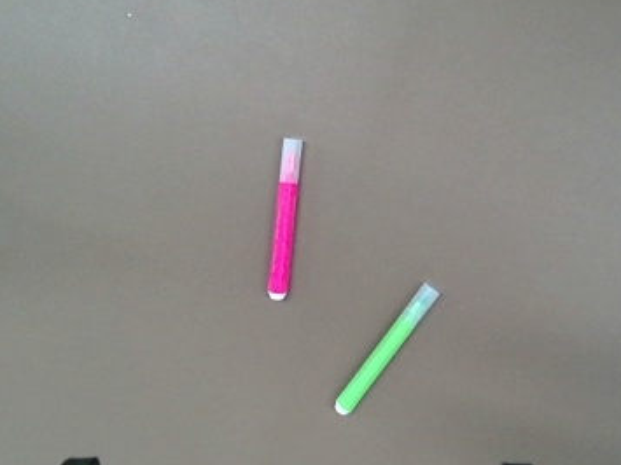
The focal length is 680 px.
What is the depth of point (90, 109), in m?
0.558
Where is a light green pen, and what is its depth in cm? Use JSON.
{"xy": [424, 299], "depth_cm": 55.1}
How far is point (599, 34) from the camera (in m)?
0.520
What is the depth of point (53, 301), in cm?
58.3
